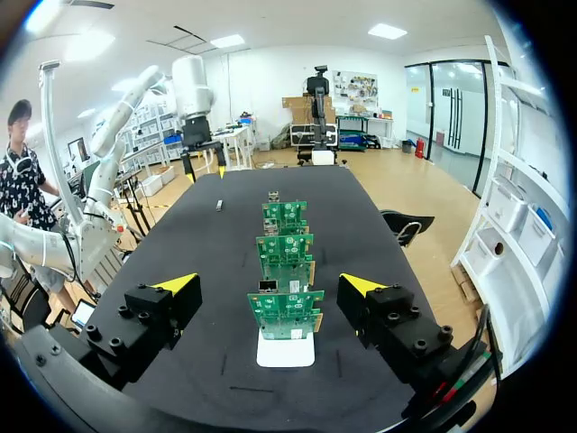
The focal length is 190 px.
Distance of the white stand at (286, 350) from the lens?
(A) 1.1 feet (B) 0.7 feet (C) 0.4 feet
B
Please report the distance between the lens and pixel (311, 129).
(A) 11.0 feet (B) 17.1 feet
A
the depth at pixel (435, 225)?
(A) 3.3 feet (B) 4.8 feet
B
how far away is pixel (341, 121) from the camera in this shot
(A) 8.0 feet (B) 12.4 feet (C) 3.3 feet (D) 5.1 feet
B
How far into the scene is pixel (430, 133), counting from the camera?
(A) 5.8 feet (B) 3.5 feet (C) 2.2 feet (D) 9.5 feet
D
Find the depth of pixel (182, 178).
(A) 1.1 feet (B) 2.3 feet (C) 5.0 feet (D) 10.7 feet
D
